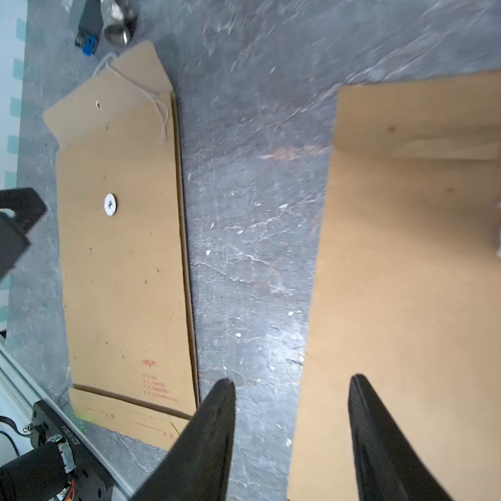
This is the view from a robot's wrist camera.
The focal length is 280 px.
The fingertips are 11.5 centimeters off the work surface.
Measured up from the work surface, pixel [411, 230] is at 0.0 centimeters.
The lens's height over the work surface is 19.8 centimeters.
